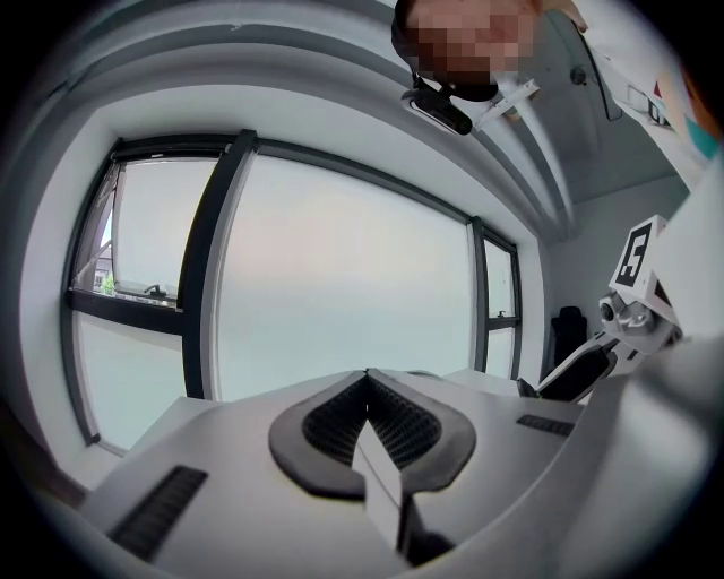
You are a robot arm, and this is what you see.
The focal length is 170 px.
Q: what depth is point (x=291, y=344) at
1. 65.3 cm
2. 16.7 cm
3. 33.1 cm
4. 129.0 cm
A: 1
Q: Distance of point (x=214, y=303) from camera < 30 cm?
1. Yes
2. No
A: 2
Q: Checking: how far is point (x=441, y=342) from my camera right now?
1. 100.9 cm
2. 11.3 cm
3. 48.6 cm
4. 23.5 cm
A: 1
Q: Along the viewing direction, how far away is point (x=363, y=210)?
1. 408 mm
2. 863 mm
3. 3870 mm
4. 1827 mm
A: 2
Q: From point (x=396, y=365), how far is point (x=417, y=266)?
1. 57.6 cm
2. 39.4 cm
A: 1
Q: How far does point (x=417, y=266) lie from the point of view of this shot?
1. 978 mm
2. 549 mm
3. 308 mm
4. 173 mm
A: 1
